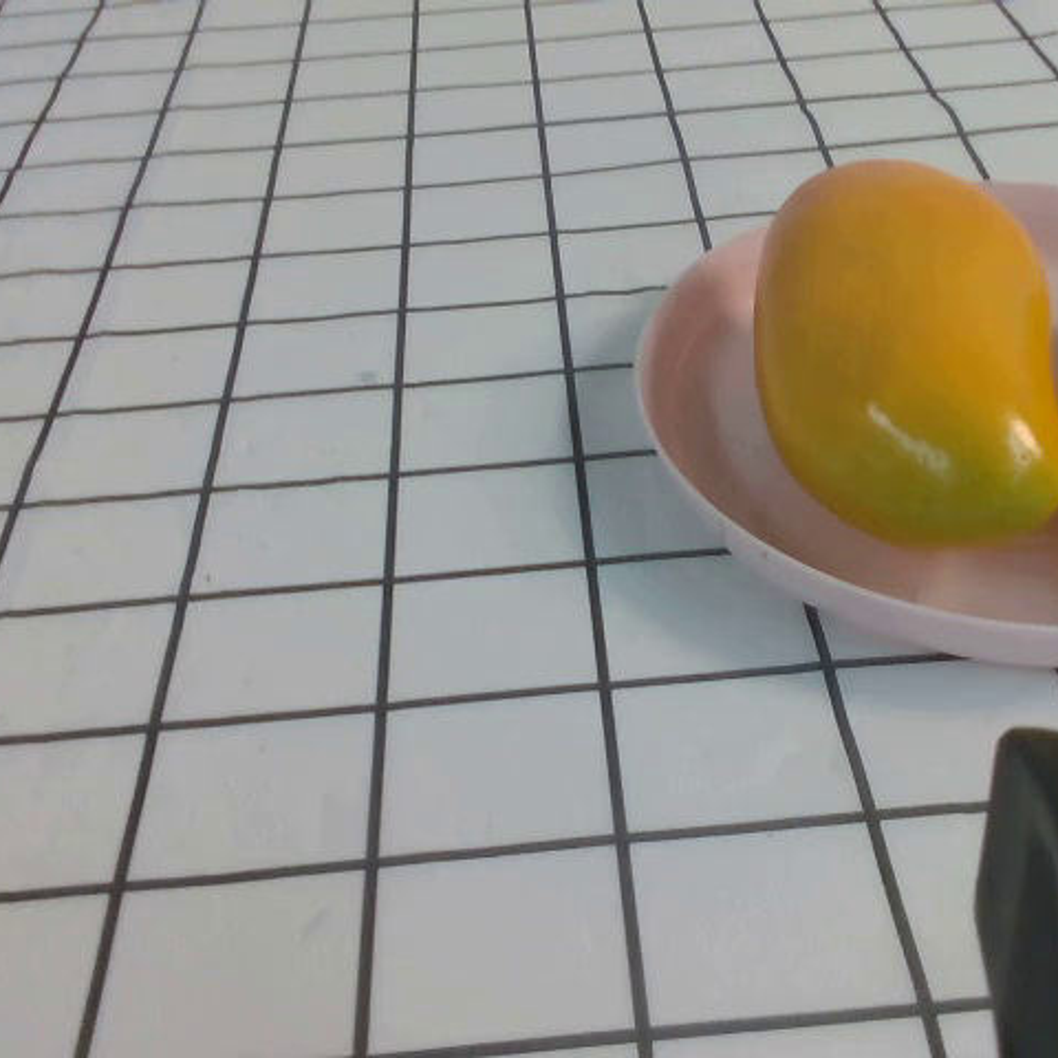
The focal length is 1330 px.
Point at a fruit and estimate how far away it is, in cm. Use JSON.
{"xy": [907, 391], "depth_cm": 27.6}
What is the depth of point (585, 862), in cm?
25.7
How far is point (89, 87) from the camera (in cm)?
54.1
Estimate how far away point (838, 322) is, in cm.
29.1
